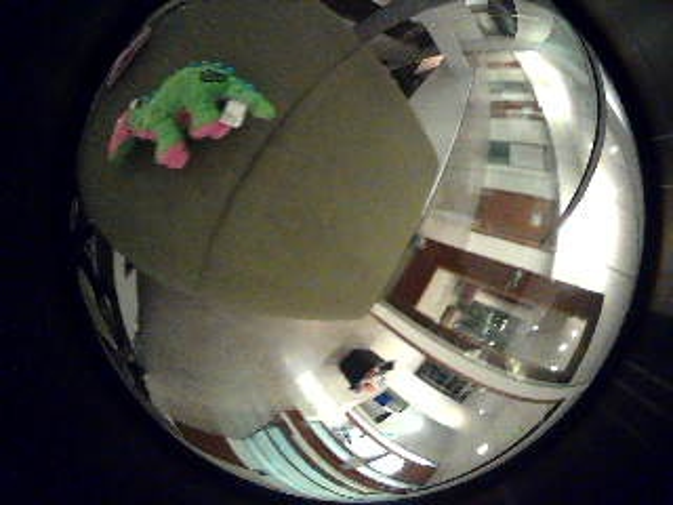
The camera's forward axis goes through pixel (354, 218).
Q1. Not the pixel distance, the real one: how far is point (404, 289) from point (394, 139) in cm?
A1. Around 140.2 centimeters

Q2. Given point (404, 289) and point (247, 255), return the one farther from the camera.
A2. Point (404, 289)

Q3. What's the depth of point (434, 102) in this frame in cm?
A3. Around 257.4 centimeters

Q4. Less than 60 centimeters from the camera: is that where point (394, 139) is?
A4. Yes

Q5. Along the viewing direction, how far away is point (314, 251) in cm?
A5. Around 34.7 centimeters

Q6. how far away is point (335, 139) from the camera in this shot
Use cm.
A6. Around 32.0 centimeters

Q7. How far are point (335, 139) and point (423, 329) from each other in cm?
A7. Around 143.7 centimeters

